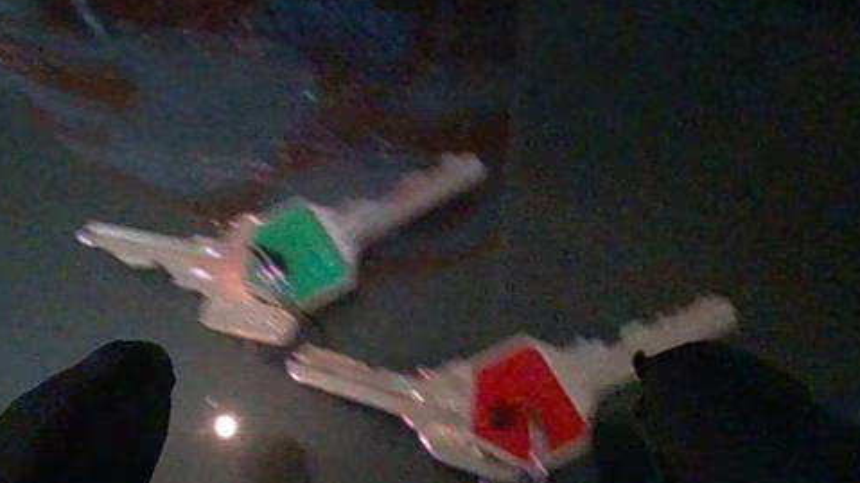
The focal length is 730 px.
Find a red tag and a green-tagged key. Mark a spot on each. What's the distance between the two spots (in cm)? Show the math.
Red tag: at (521, 390), depth ~ 12.5 cm
Green-tagged key: at (309, 245), depth ~ 13.6 cm
Gap in the image plane ~ 4.5 cm
Depth gap = 13.6 - 12.5 = 1.1 cm
Straight-line distance = sqrt(gap in the image plane**2 + depth gap**2) = sqrt(4.5**2 + 1.1**2) = 4.6 cm
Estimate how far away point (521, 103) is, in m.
0.148
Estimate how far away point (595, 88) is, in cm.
14.7
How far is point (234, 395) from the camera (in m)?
0.136
